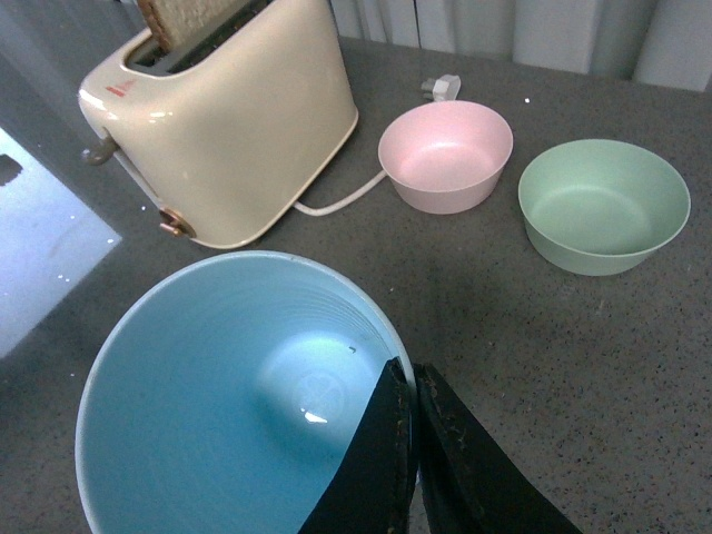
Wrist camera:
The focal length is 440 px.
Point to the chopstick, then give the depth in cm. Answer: no chopstick visible
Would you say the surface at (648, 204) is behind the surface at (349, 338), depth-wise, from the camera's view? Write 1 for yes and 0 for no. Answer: 1
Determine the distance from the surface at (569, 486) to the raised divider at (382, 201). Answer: can't see any raised divider
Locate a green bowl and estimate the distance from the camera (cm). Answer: (601, 205), 37.0 cm
